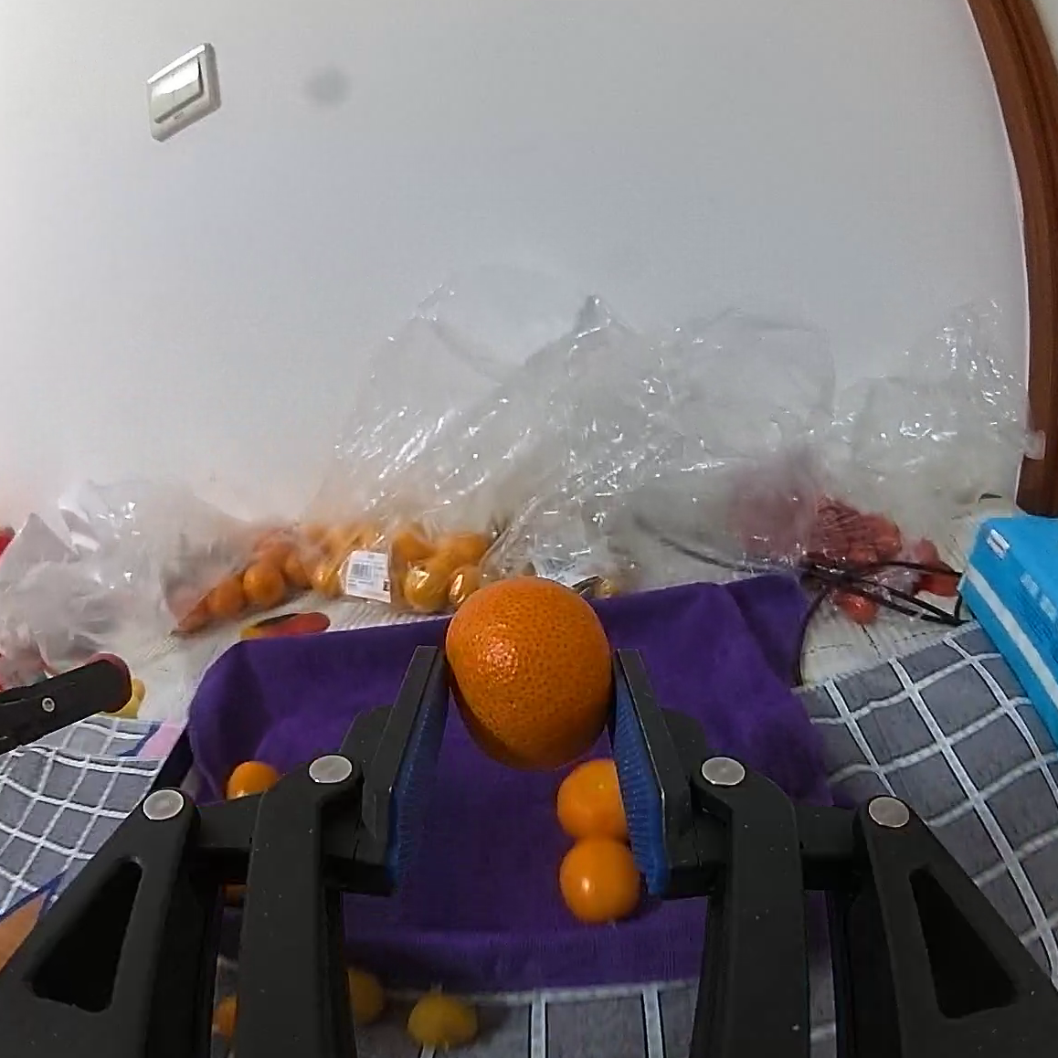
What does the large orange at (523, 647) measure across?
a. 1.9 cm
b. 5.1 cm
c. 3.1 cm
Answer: c. 3.1 cm
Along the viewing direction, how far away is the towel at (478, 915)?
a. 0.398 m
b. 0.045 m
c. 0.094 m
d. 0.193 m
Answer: d. 0.193 m
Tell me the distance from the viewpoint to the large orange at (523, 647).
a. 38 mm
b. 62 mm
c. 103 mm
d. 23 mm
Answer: c. 103 mm
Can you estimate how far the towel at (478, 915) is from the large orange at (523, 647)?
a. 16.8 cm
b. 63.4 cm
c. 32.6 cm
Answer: a. 16.8 cm
